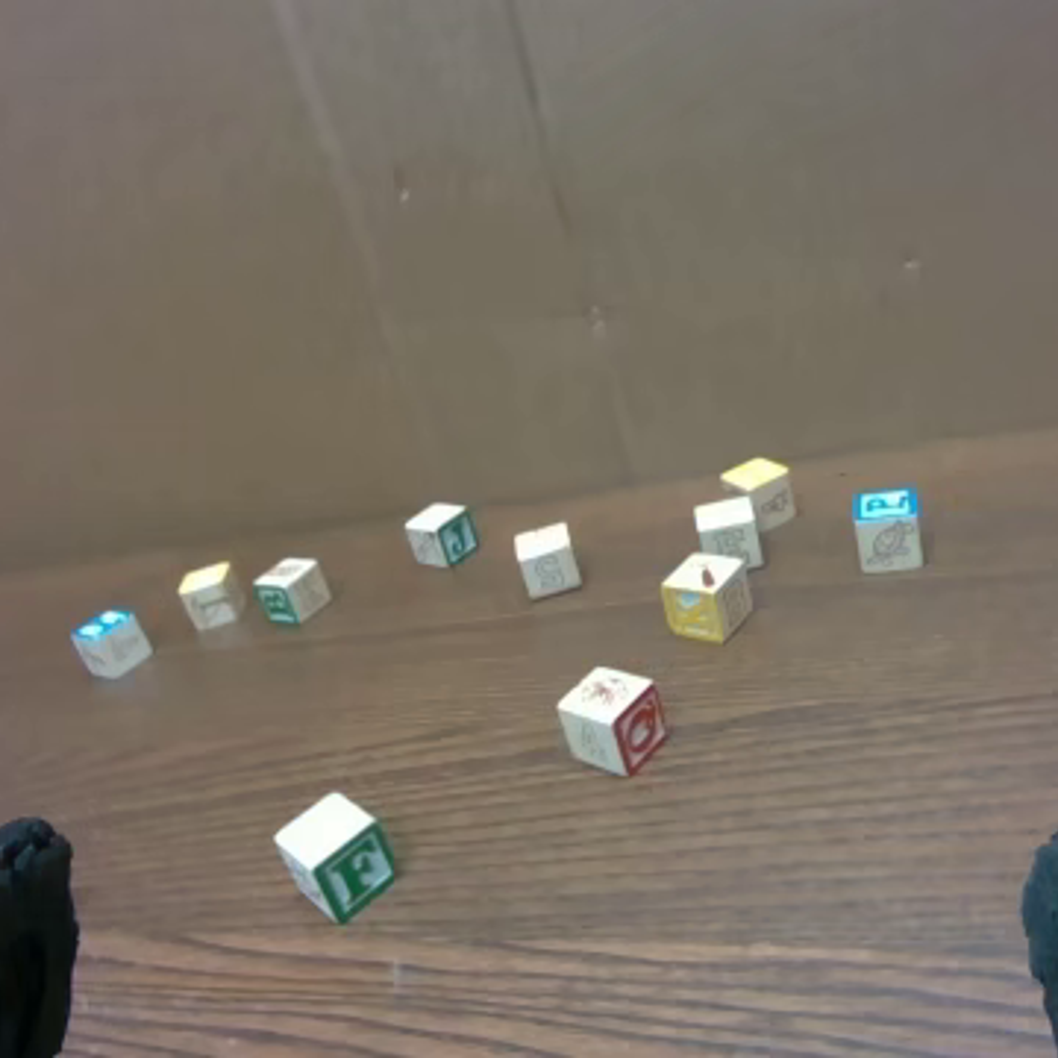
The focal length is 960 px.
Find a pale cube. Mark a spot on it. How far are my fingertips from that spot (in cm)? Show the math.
Where the fingertips would meet: at (571, 875), depth: about 9.5 cm
Pale cube: at (336, 850), depth: about 34.8 cm
Forward = object depth - fingertip depth = 34.8 - 9.5 = 25.3 cm
Right of the fingertips: about -8.6 cm
Down from the fingertips: about 8.4 cm
Distance = sqrt(forward^2 + right^2 + down^2) = sqrt(25.3^2 + (-8.6)^2 + 8.4^2) = 28.0 cm
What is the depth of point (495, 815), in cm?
38.6
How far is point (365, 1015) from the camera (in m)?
0.32
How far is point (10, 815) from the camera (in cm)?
48.3
